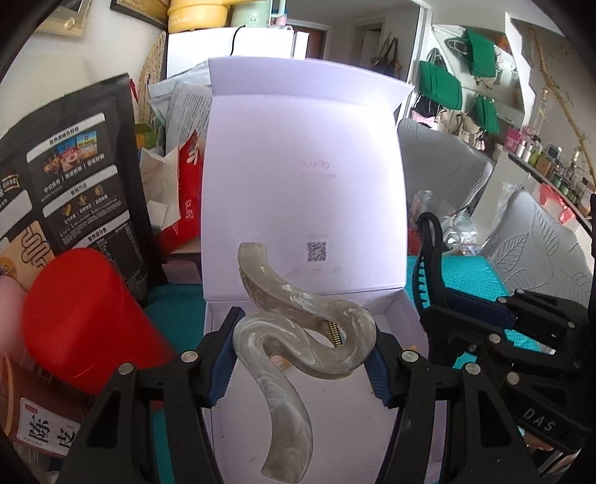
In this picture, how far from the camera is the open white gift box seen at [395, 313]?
Around 25.5 centimeters.
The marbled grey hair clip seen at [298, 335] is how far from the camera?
Around 9.4 centimeters.
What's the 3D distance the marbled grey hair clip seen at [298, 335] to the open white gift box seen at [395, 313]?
Around 20.5 centimeters.
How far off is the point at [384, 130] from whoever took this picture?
Around 23.2 centimeters.
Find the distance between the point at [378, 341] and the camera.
Around 8.6 centimeters.
